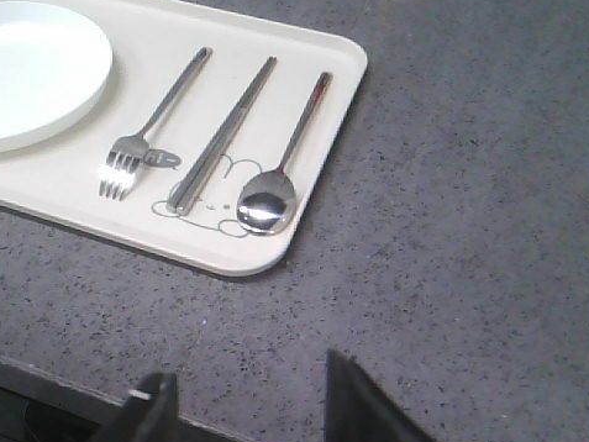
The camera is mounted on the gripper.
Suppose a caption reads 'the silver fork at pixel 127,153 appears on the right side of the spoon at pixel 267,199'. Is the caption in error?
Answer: yes
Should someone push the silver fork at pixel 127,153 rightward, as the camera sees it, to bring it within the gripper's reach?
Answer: yes
